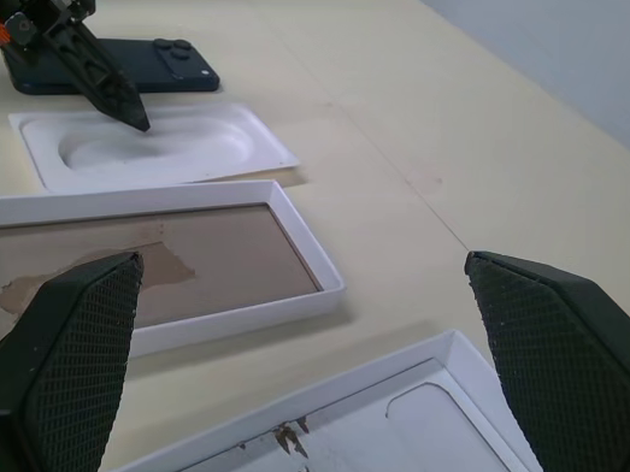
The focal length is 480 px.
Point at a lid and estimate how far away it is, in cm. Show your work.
Location: (195, 142)
Edges: (29, 154), (279, 140)
Size in the image = √((279 − 29)² + (154 − 140)²) = 250 px
Actual size ≈ 16.7 cm
Depth = focal length × actual size ÷ size in the image = 480 × 16.7 ÷ 250 = 32.1 cm
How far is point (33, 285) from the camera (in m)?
0.219
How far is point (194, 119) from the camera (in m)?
0.349
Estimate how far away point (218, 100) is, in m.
0.384
